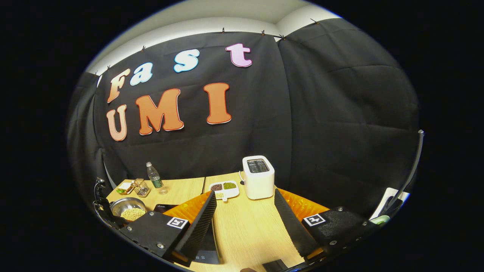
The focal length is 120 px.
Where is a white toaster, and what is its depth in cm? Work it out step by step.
Position in the image: (259, 171)
Endpoints: (245, 178), (274, 176)
Apparent span = sqrt((274 - 245)**2 + (178 - 176)**2) = 29 px
True span ~ 11.3 cm
Depth = focal length * true span / apparent span = 120 * 11.3 / 29 = 46.8 cm
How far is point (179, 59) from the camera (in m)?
0.641
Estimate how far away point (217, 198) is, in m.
0.512
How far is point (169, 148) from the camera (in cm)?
77.0
